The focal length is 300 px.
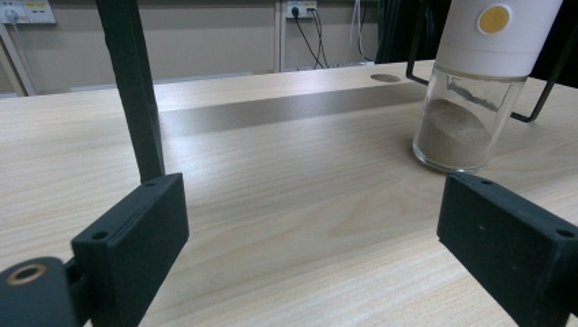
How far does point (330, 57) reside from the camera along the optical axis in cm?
172.6

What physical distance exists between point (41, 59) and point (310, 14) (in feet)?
3.940

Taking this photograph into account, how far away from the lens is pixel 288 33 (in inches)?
60.88

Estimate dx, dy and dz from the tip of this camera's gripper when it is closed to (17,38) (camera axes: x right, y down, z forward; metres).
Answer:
(-1.035, -0.483, 1.001)

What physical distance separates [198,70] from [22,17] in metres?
0.648

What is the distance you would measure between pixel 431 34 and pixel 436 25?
48 millimetres

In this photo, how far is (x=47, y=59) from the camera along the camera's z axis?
118.2cm

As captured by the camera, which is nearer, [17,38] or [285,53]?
[17,38]

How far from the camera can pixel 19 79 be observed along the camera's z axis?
1182mm

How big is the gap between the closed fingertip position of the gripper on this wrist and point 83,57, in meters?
1.481

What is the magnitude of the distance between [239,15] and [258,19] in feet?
0.318

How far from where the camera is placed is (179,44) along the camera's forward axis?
1.346 m

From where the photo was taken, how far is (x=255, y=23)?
1.438m

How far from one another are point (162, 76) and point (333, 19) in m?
0.938

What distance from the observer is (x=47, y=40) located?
3.769ft

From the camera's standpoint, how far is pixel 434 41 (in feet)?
4.149

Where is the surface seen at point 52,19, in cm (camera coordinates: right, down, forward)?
(-89.0, -54.7, 110.9)

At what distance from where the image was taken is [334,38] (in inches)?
65.84

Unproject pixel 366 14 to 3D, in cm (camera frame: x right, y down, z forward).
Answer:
(43.2, -84.3, 165.3)

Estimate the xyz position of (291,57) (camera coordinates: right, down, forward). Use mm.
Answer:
(12, -588, 1631)

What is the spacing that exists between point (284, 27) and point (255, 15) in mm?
164
